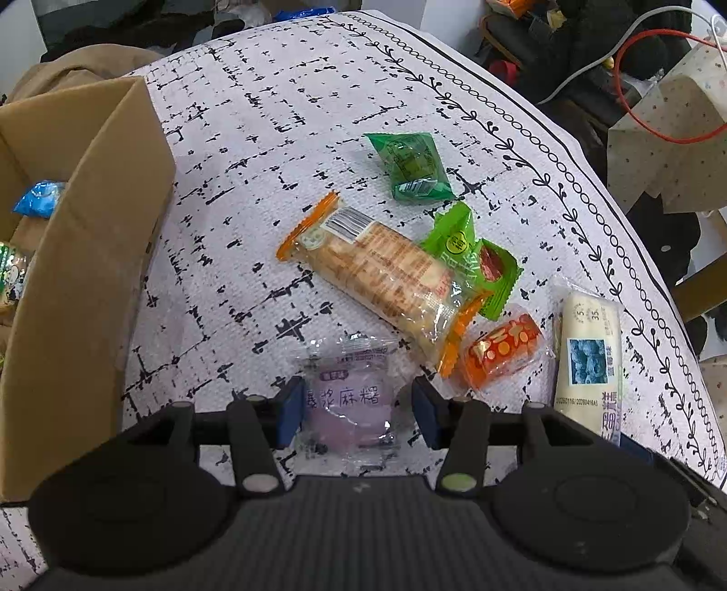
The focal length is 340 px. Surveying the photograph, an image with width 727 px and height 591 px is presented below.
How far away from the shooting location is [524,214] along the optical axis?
8.22 inches

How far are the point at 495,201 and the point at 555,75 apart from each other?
19.16 inches

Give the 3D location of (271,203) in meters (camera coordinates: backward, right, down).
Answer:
(-0.187, -0.052, -0.058)

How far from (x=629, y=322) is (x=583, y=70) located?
19.33 inches

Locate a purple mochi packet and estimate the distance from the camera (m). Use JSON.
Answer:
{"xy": [350, 405], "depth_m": 0.140}

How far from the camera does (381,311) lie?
0.151 metres

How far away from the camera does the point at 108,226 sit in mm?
115

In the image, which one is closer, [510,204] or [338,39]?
[510,204]

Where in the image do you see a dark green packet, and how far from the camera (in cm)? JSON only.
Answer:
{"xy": [411, 166], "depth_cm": 17.8}

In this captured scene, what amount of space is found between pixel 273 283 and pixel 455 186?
0.134 m

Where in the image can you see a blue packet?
(39,198)

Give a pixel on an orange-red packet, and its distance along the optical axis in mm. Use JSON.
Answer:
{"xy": [502, 348], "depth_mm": 150}

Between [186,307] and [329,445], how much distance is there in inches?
4.01

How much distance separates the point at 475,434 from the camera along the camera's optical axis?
0.254ft

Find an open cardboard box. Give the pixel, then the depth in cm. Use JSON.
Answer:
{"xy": [87, 255], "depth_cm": 10.2}

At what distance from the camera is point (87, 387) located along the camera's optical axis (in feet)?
0.345

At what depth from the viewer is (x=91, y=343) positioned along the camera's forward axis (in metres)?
0.110

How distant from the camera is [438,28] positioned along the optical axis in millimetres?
563

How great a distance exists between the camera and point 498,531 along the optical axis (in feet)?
0.147

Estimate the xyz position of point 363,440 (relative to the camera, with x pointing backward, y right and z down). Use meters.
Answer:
(-0.138, 0.002, 0.059)

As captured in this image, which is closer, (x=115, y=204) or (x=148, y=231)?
(x=115, y=204)

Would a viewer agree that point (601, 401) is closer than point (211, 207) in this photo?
Yes

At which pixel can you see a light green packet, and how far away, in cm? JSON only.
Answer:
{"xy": [473, 259], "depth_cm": 15.9}
